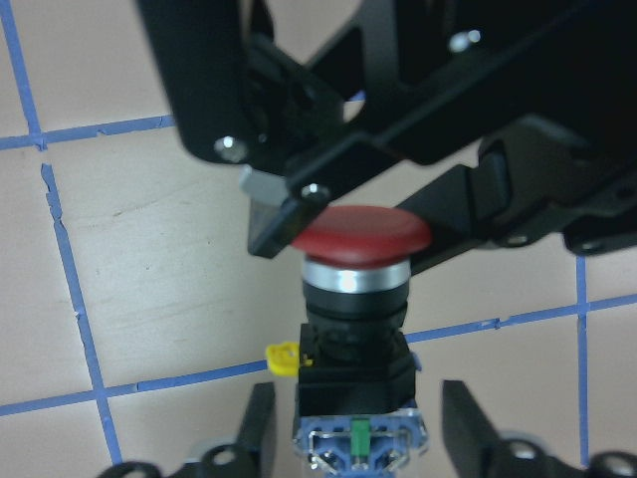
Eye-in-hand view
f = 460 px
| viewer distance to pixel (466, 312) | 46.4 centimetres |
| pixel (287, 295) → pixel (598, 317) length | 32.6 centimetres |
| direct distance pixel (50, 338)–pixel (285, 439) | 24.4 centimetres |
